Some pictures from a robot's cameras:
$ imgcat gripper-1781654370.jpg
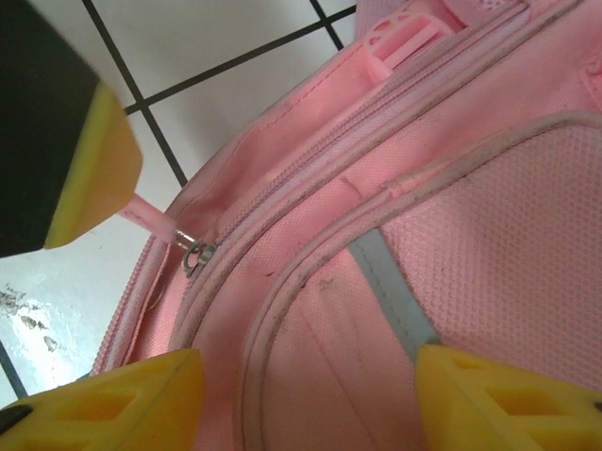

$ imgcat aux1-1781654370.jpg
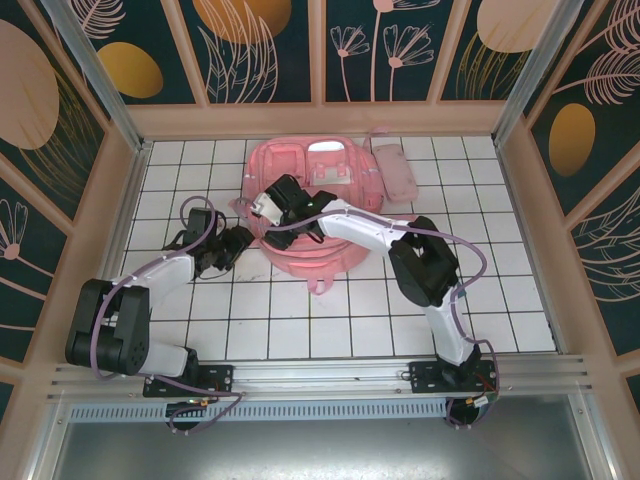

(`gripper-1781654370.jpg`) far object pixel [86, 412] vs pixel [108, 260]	Pixel [108, 260]
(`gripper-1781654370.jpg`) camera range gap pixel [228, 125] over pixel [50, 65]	11.3 centimeters
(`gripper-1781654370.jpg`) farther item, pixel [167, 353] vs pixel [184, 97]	Pixel [184, 97]
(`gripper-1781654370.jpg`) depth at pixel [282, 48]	18.5 centimeters
